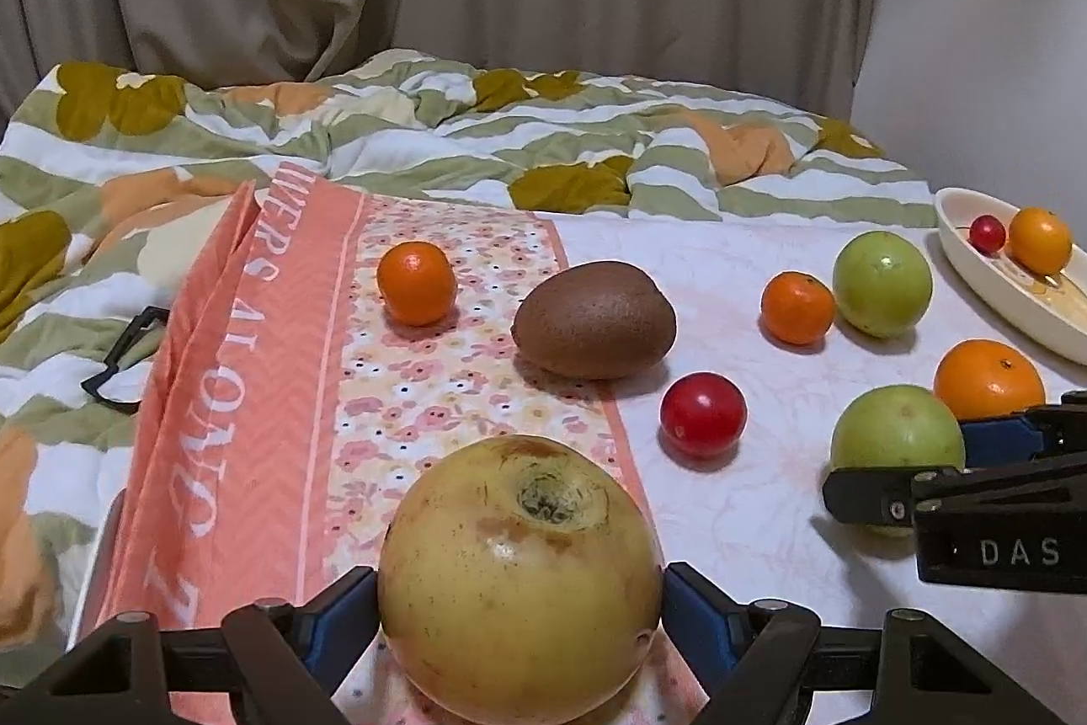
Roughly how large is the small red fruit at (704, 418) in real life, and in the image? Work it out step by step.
Real size ≈ 3.0 cm
Edge pixels: (687, 376), (719, 453)
Size in the image = √((719 − 687)² + (453 − 376)²) = 83 px
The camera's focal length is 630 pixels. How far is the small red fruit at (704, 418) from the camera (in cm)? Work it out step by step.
Distance from the camera = focal length × real size ÷ size in the image = 630 × 3.0 ÷ 83 = 22.8 cm
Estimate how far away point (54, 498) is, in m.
0.415
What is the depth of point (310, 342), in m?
0.264
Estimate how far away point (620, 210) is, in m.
0.658
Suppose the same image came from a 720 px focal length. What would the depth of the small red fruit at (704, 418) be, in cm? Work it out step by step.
Distance from the camera = focal length × real size ÷ size in the image = 720 × 3.0 ÷ 83 = 26.0 cm
